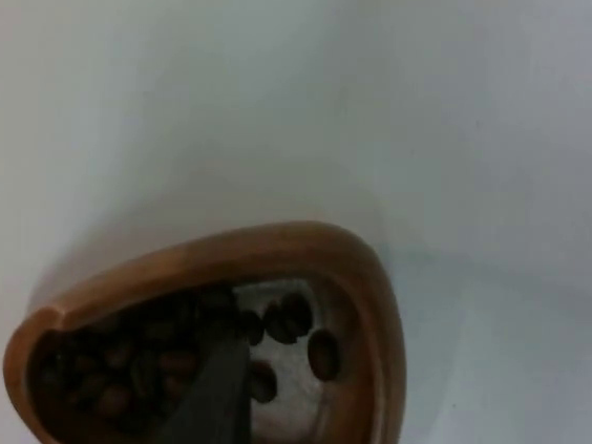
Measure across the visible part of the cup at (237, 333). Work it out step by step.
Real span ≈ 9.5 cm
Opposite edges: (14, 333), (402, 333)
Apparent span = 402 − 14 = 388 px
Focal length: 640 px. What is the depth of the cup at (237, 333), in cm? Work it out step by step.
Distance from the camera = focal length × real span / apparent span = 640 × 9.5 / 388 = 15.7 cm
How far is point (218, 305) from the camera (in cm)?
16.6
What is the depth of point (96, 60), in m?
0.166
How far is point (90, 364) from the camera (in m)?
0.162
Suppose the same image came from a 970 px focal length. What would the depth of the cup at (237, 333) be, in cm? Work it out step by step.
Distance from the camera = focal length × real span / apparent span = 970 × 9.5 / 388 = 23.8 cm
